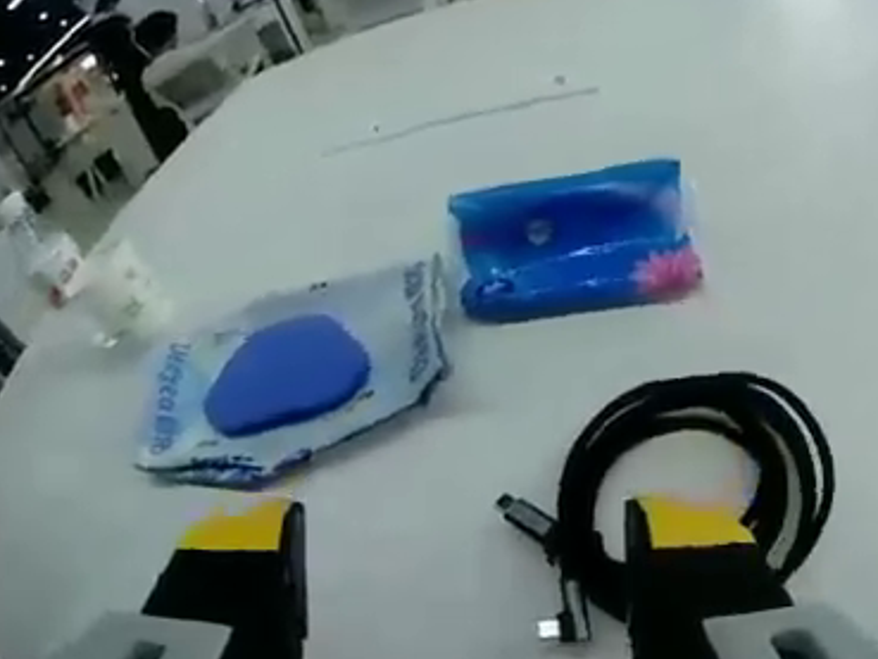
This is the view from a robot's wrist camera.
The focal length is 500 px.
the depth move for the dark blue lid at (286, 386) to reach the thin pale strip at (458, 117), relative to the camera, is farther
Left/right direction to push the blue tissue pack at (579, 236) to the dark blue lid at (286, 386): left.
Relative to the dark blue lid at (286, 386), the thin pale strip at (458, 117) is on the right in the image.
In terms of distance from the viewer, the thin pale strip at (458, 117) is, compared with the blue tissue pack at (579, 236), farther.
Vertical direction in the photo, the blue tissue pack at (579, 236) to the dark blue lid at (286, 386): down.
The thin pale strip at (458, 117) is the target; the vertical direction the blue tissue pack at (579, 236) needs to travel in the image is up.
